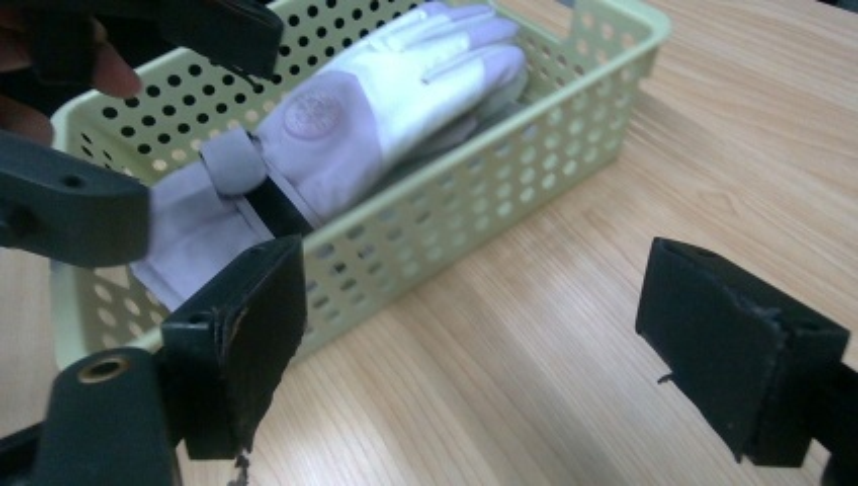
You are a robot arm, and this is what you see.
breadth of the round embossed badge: 0.029 m.
